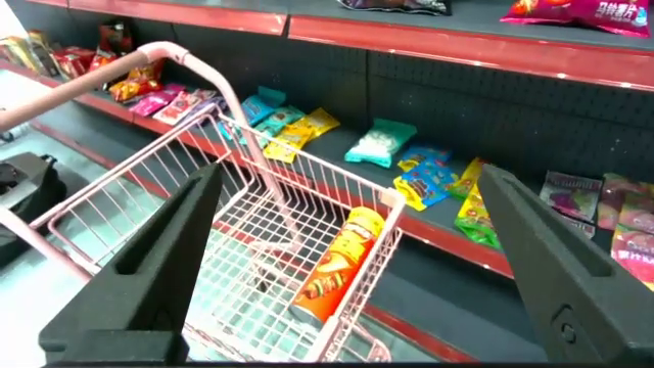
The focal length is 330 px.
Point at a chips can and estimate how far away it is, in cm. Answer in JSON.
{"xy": [323, 290], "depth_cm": 47.0}
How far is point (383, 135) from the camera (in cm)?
92.8
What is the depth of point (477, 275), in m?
1.075
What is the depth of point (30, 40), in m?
1.742
